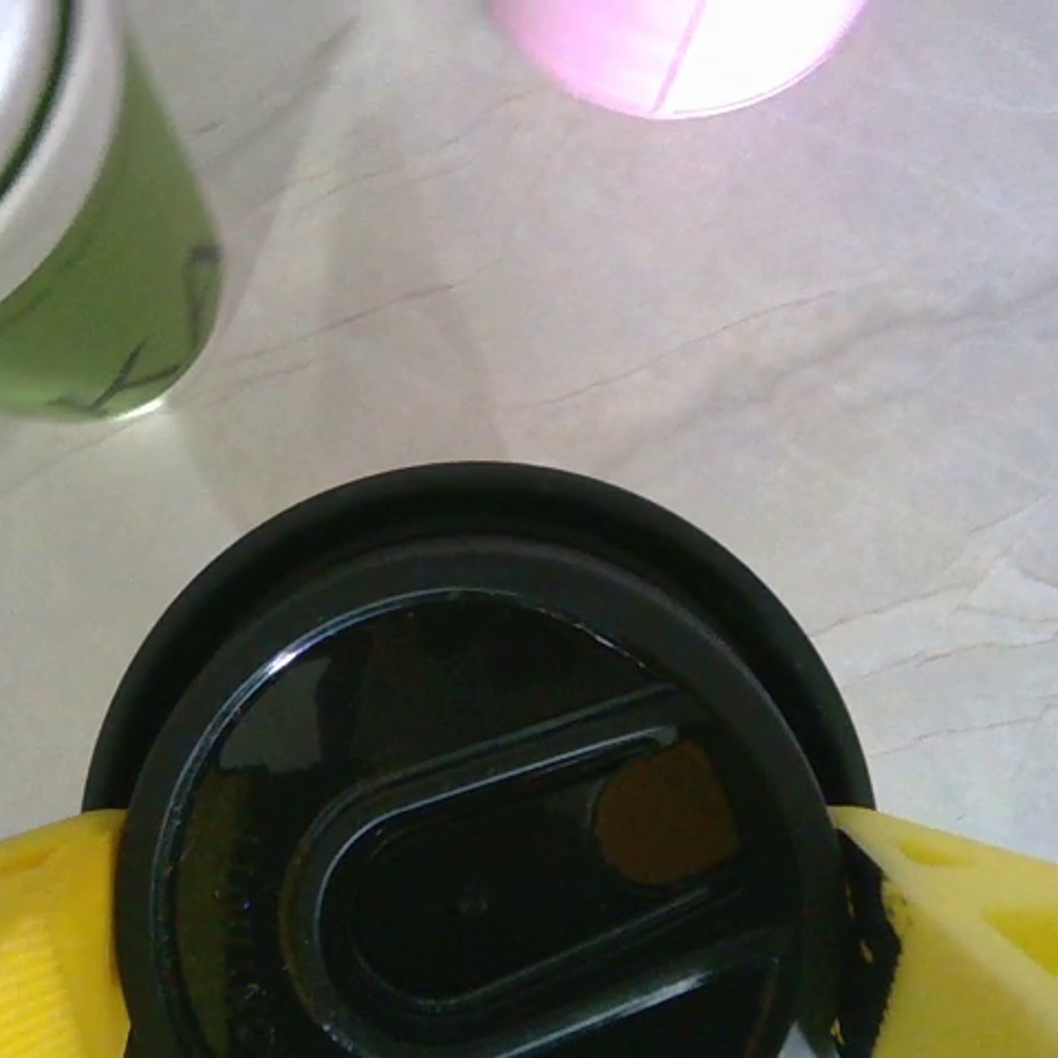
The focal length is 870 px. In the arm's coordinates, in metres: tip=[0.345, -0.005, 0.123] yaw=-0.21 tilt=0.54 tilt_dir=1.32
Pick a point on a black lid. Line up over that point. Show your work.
Black lid: pixel (472, 794)
Spot straight below the gripper: (475, 858)
Gap right in the image ≈ -0.001 m
Gap up in the image ≈ 0.009 m
Image right, in the arm's axes = (cos(yaw), sin(yaw)) = (cos(-0.21), sin(-0.21)) = (0.978, -0.208)
Image up, in the arm's axes = (-sin(yaw), cos(yaw)) = (0.208, 0.978)
Move = gap right × image right + gap up × image up = -0.001 × (0.978, -0.208) + 0.009 × (0.208, 0.978) = (0.001, 0.009) m
Target = tip + move = (0.345, -0.005) + (0.001, 0.009) = (0.346, 0.004) m
Distance to move = √(0.001² + 0.009²) = 0.009 m
Already lined up (within 0.02 m)? 0.009 < 0.02, so yes
